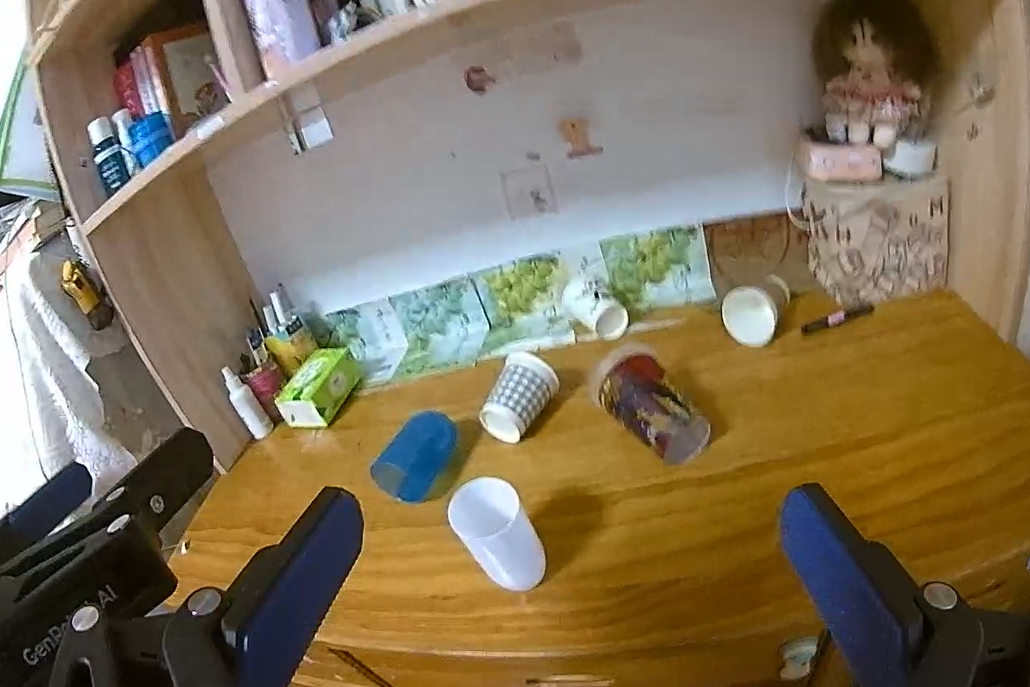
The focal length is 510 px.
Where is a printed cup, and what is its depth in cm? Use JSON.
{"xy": [523, 391], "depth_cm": 55.5}
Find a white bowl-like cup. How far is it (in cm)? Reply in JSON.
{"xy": [486, 513], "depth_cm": 39.0}
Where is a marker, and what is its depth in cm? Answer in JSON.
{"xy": [859, 309], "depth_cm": 57.6}
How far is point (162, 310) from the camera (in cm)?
57.4
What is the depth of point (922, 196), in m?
0.505
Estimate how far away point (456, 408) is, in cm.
65.0
